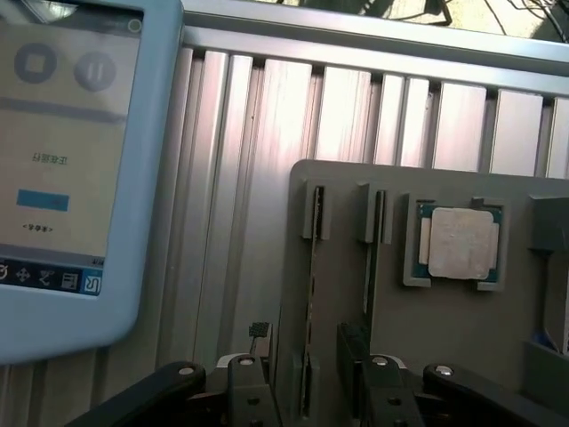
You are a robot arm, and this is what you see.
> Camera distance of the point at (273, 170), in inches? No need to be exact. Return JSON.
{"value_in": 9}
> Estimate, in the real 3D scene, the distance from the point at (252, 92) to the point at (129, 82). (Unit: inches) No need to be exact. Return JSON.
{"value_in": 3}
> Compute the depth of the point at (362, 145) in camera coordinates. (Unit: inches) No need to be exact. Return JSON.
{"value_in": 9}
> please estimate depth for the point at (36, 228)
(Unit: inches) No need to be exact. Return JSON.
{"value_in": 8}
